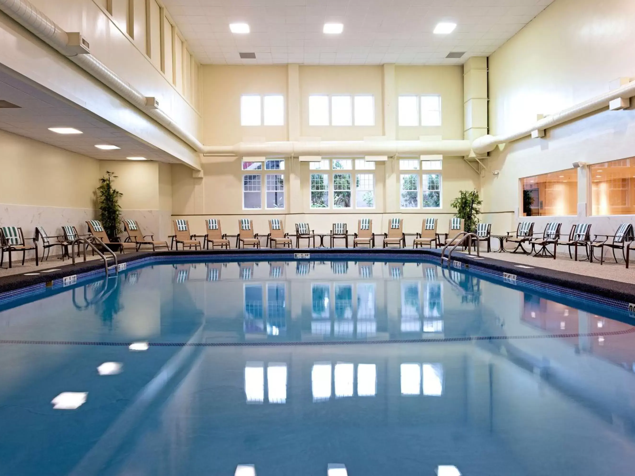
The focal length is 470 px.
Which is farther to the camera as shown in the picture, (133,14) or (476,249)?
(476,249)

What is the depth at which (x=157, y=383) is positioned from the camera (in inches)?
115

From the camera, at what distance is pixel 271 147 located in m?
14.9

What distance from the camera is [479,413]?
245cm

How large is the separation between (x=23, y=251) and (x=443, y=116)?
42.2 ft

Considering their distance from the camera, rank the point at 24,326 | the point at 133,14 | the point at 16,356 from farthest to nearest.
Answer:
the point at 133,14, the point at 24,326, the point at 16,356

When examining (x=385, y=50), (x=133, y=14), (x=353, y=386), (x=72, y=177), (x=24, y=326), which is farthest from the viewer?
(x=385, y=50)

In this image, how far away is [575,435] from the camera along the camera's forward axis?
7.18ft

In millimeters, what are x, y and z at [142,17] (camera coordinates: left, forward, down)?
(3790, 10193, -4757)

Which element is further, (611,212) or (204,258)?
(204,258)

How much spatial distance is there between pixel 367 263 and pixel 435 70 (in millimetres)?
8386

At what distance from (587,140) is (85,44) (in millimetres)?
9868

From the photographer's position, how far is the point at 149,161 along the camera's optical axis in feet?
45.3

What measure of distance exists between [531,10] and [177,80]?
9.29 metres

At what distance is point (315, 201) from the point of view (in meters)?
16.0

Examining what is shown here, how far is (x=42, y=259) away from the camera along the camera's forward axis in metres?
10.1

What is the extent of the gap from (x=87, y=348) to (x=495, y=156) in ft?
45.0

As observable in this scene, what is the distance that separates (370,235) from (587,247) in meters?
6.07

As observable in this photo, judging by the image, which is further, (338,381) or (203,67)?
(203,67)

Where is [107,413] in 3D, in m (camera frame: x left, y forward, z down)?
(1.09, 2.45, 0.91)

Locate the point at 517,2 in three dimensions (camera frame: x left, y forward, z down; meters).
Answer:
(-4.77, 11.34, -5.62)

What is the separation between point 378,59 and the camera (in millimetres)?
15237

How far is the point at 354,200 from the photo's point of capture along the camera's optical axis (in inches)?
630
